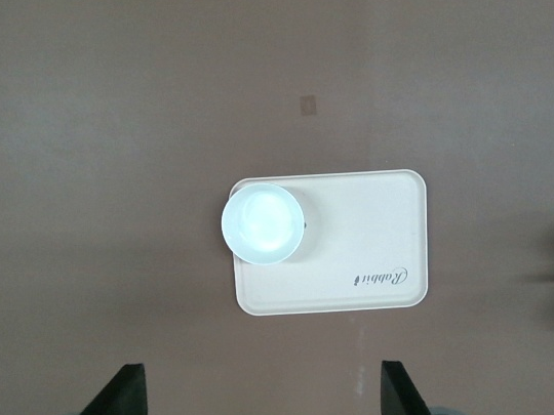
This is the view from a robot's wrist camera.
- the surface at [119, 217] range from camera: 24.9 inches.
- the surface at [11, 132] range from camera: 24.7 inches.
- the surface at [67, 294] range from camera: 25.5 inches.
